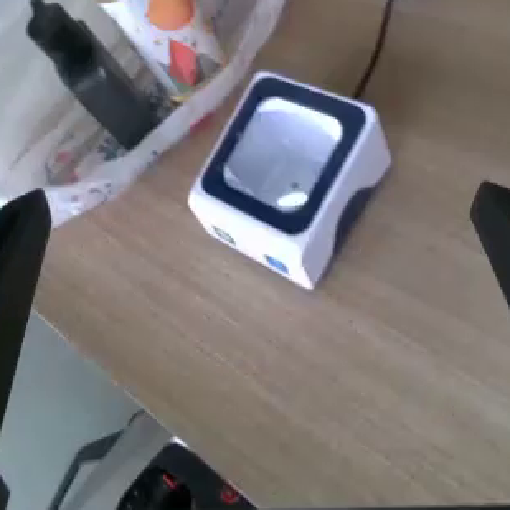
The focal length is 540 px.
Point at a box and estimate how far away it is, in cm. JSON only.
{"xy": [299, 162], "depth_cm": 35.4}
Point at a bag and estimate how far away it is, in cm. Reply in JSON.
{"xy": [9, 137], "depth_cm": 48.7}
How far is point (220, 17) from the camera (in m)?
0.508
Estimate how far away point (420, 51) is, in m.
0.436
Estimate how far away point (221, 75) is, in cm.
43.1
